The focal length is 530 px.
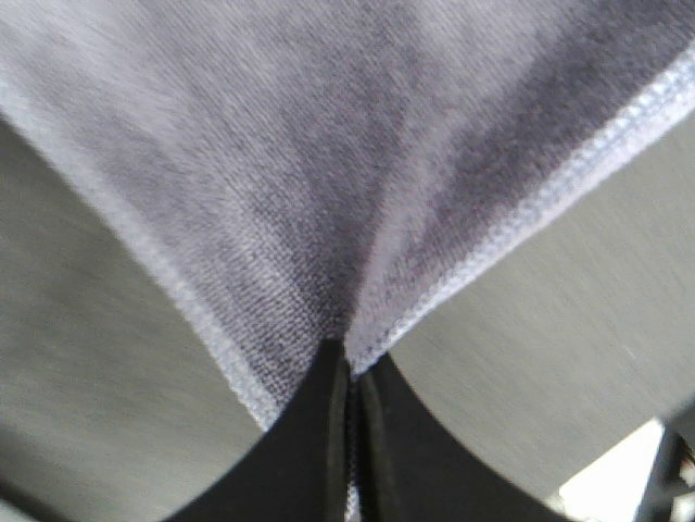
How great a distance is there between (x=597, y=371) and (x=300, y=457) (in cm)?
19.7

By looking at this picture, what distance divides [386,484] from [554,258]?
15.4 cm

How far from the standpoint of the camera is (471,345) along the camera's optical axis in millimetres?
217

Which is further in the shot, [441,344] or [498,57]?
[441,344]

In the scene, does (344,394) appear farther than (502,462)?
No

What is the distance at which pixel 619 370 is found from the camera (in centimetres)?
23.2

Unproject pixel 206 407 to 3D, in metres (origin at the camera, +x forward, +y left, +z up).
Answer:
(0.217, 0.056, -0.069)

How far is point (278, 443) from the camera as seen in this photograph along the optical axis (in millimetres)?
77

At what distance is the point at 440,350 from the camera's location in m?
0.216

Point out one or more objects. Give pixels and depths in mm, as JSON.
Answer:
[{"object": "towel", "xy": [327, 185], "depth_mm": 152}]

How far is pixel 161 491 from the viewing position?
0.783 ft

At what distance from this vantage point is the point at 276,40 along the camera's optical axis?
0.486 ft

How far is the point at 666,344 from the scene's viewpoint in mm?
227

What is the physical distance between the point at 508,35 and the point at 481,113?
23 millimetres

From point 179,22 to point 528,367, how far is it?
7.23 inches

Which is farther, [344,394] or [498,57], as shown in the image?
[498,57]

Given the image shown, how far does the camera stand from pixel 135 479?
0.765ft

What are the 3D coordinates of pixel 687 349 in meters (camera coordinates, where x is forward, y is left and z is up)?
(0.231, -0.146, -0.048)
